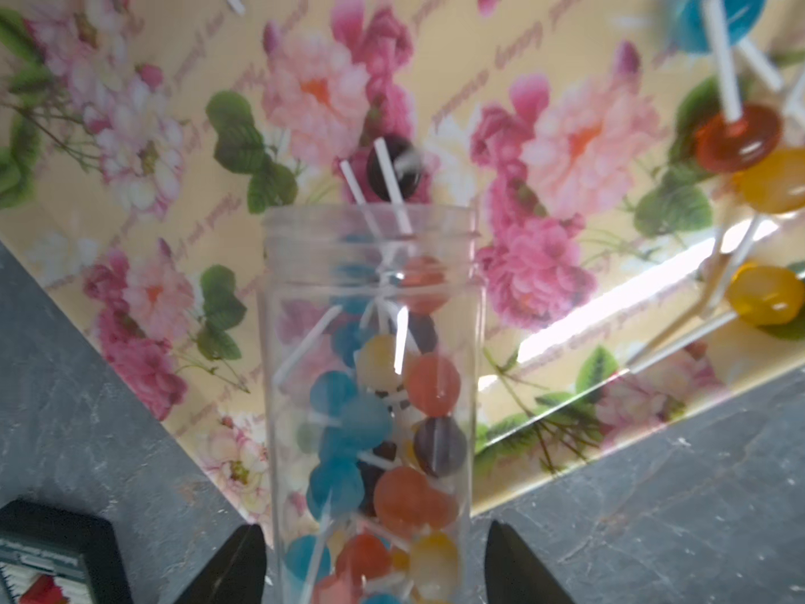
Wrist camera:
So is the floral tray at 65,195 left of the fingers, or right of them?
left

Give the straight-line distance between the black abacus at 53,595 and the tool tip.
20.4 cm

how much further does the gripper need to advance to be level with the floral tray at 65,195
7.9 cm

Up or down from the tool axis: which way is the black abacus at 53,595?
down

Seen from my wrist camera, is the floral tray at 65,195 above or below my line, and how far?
6.8 cm up

